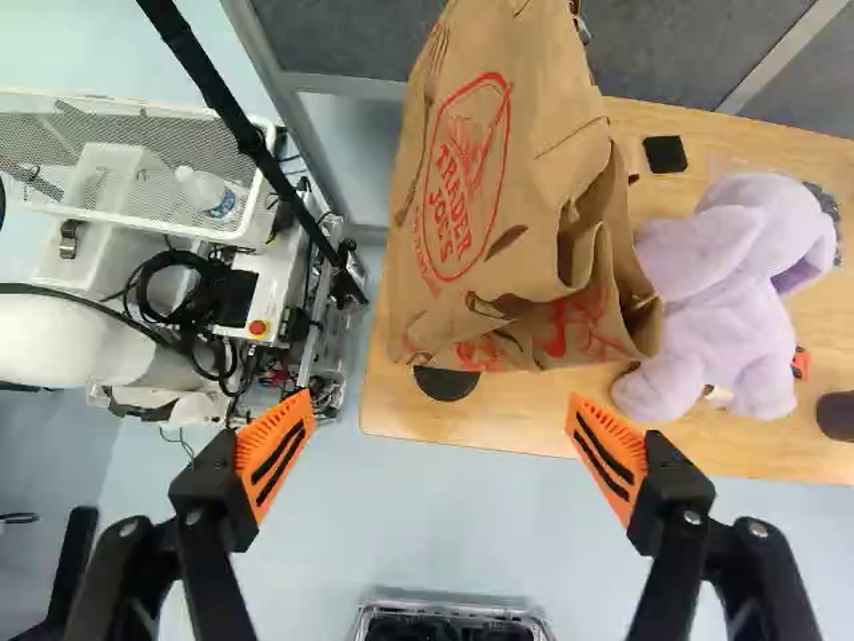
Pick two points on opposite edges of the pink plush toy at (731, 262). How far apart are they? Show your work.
Physical span: about 23.7 cm
Endpoints: (713, 383), (746, 173)
Apparent span = sqrt((746 - 713)^2 + (383 - 173)^2) = 213 px
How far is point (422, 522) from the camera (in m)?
1.05
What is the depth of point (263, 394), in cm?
102.6
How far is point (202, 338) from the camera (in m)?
0.67
